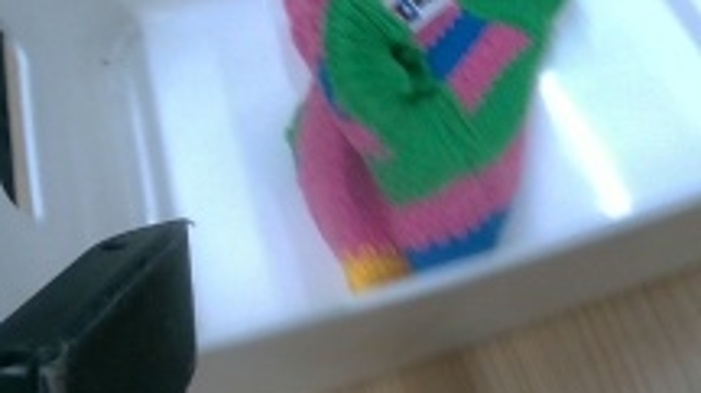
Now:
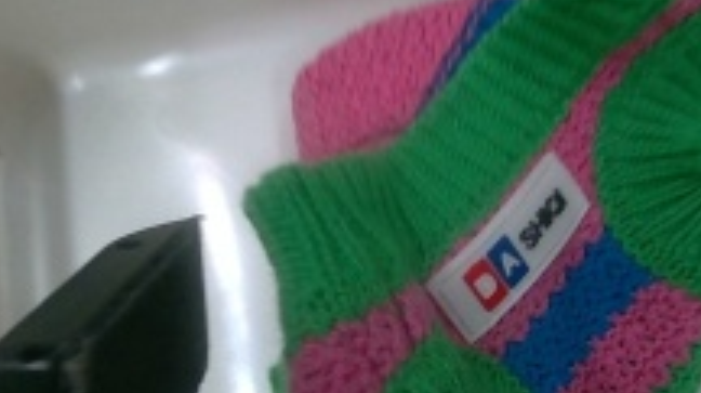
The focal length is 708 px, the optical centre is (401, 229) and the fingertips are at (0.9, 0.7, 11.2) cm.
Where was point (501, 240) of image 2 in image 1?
[403, 7]
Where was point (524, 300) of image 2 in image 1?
[420, 35]
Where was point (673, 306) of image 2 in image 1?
[505, 36]
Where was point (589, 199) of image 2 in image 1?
out of view
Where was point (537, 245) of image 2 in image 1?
[423, 8]
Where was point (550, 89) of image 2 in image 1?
out of view
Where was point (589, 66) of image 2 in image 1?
out of view
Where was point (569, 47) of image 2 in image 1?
out of view
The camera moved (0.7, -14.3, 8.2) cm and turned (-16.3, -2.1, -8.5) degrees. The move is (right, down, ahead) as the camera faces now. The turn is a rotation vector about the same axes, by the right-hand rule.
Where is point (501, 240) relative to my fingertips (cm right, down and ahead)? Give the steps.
Match in image 1: (403, 7)
Lens distortion: small
Without the rotation = (403, 7) rotated by (16.3, 2.1, 8.5) degrees = (485, -238)
Shift in y = -238 - 240 = -478 px
Pixels from centre = -238 - 229 = -467 px
Depth = (focal length * move down - pixels from centre * move ahead) / shift = (708 * (-14.3) - (-467) * 8.2) / (-478) = (-10124.4 - (-3829.4)) / (-478) = -6295 / (-478) = 13.2 cm
Right of the camera = (x - centre x) * depth / focal length = (501 - 401) * 13.2 / 708 = 1.9 cm
Down from the camera = (y - centre y) * depth / focal length = (240 - 229) * 13.2 / 708 = 0.2 cm
Offset = (right, down, depth) - fingertips = (1.9, 0.2, 13.2) - (0.9, 0.7, 11.2) = (1.0, -0.5, 2.0) cm
Would the fingertips close on that exact spot? no
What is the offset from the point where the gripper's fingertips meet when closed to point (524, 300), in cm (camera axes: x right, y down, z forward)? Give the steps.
Match in image 1: (420, 35)
Lens distortion: small
Without the rotation = (420, 35) rotated by (16.3, 2.1, 8.5) degrees = (499, -199)
Shift in y = -199 - 300 = -499 px
Pixels from centre = -199 - 229 = -428 px
Depth = (focal length * move down - pixels from centre * move ahead) / shift = (708 * (-14.3) - (-428) * 8.2) / (-499) = (-10124.4 - (-3509.6)) / (-499) = -6614.8 / (-499) = 13.3 cm
Right of the camera = (x - centre x) * depth / focal length = (524 - 401) * 13.3 / 708 = 2.3 cm
Down from the camera = (y - centre y) * depth / focal length = (300 - 229) * 13.3 / 708 = 1.3 cm
Offset = (right, down, depth) - fingertips = (2.3, 1.3, 13.3) - (0.9, 0.7, 11.2) = (1.4, 0.6, 2.1) cm
Would the fingertips close on that exact spot? no
